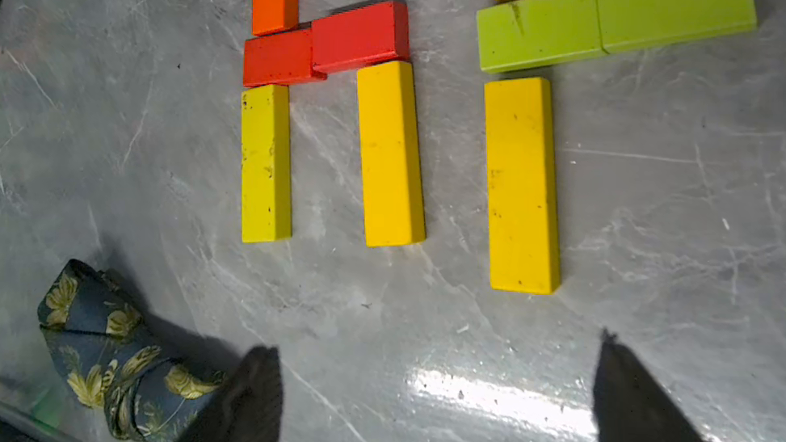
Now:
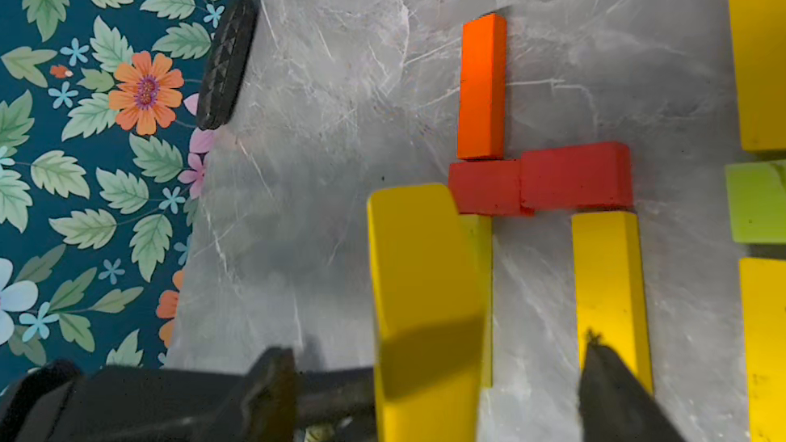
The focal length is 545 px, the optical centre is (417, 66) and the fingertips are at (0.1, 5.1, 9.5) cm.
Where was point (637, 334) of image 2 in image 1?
[409, 161]
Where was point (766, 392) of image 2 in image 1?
[499, 182]
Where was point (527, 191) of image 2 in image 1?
[317, 56]
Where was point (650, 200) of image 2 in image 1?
[423, 51]
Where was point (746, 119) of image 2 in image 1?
out of view
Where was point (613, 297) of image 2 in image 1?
[390, 134]
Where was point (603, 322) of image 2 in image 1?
[381, 156]
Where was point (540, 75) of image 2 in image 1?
out of view
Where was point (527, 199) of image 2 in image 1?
[318, 63]
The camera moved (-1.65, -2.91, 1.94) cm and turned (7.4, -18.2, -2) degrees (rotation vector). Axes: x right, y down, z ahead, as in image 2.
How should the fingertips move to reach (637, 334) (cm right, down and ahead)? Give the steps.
Same point in image 1: (409, 161)
Lens distortion: small, but non-square pixels can throw off triangulation
Estimated depth: about 24.5 cm
Right of the camera: about 9.9 cm
Down from the camera: about 11.3 cm
From the fingertips = (right, down, depth) - fingertips = (9.9, 11.3, 24.5) - (0.1, 5.1, 9.5) = (9.8, 6.2, 15.0) cm
Between the fingers? no
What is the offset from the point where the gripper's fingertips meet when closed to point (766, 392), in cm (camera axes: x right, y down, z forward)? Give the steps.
Same point in image 1: (499, 182)
Lens distortion: small, but non-square pixels can throw off triangulation
Estimated depth: about 20.4 cm
Right of the camera: about 13.0 cm
Down from the camera: about 11.4 cm
From the fingertips = (right, down, depth) - fingertips = (13.0, 11.4, 20.4) - (0.1, 5.1, 9.5) = (12.9, 6.3, 10.9) cm
Between the fingers? no
